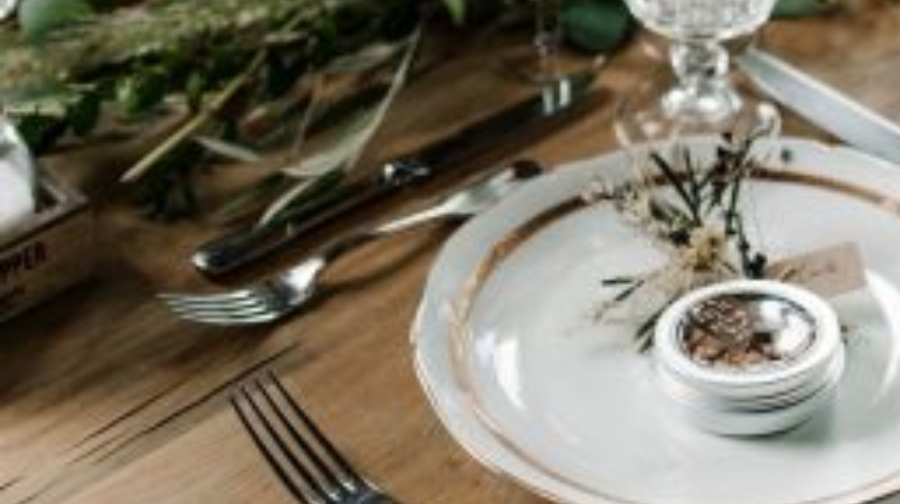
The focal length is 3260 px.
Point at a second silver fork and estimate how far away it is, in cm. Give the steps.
Pixel: (320, 260)
Endpoints: (187, 320), (541, 166)
Span in pixels = √((541 − 187)² + (320 − 166)²) = 386 px
True span ≈ 15.1 cm
Depth = focal length × true span ÷ span in pixels = 3260 × 15.1 ÷ 386 = 127.5 cm
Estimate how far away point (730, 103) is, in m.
1.392
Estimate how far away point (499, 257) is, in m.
1.267
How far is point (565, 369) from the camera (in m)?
1.216
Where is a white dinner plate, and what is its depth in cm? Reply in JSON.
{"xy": [618, 407], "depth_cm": 119.9}
